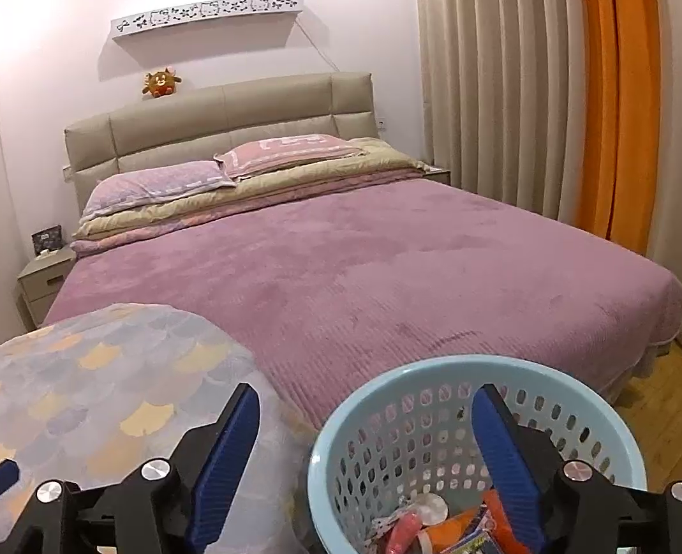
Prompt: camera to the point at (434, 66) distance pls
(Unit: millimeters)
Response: Depth: 2344 mm.

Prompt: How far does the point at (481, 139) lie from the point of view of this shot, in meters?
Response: I'd estimate 2.103 m.

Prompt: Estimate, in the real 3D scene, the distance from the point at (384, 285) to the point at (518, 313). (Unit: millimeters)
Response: My estimate is 309 mm.

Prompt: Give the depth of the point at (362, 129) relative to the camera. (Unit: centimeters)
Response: 235.4 cm, roughly.

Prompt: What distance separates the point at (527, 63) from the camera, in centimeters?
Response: Maybe 161.3 cm.

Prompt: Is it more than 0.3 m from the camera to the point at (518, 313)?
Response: yep

